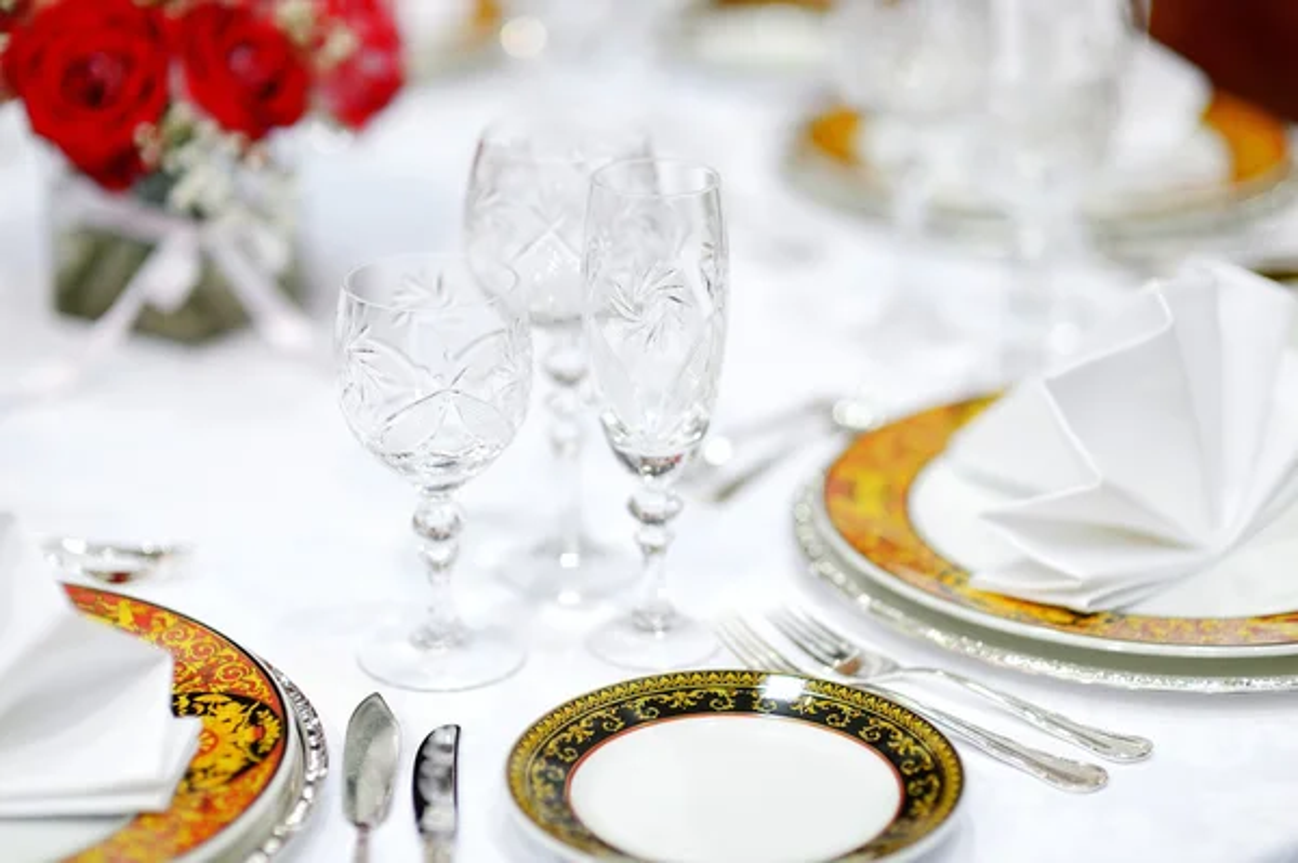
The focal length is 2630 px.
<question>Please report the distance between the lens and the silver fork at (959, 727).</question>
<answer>0.964 m</answer>
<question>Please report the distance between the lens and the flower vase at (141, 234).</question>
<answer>1.350 m</answer>
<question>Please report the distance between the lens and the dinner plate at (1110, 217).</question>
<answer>1.450 m</answer>
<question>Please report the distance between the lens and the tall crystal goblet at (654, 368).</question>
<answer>0.994 m</answer>
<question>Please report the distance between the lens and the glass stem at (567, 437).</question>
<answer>1.117 m</answer>
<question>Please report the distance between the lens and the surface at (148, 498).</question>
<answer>1.173 m</answer>
